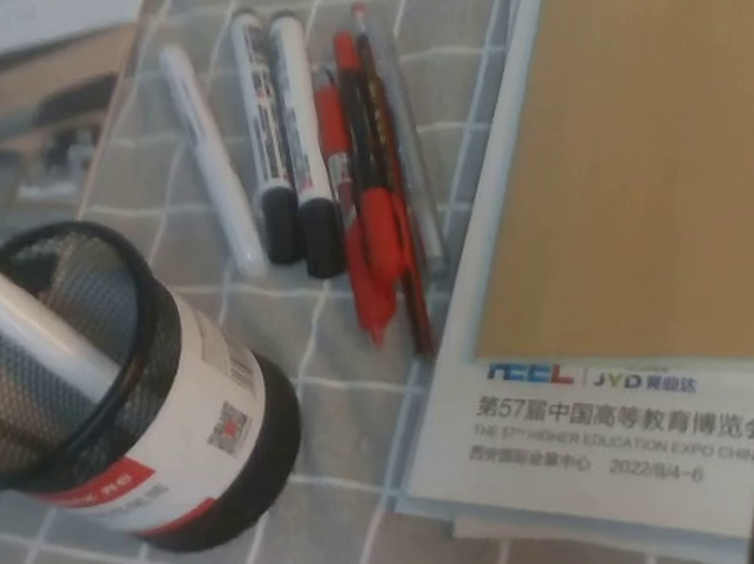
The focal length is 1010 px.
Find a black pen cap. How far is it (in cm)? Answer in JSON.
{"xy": [319, 220], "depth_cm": 40.8}
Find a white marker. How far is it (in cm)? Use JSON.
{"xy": [200, 128], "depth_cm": 45.7}
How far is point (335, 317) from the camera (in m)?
0.397
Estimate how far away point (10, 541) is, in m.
0.408
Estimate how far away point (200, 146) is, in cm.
45.2
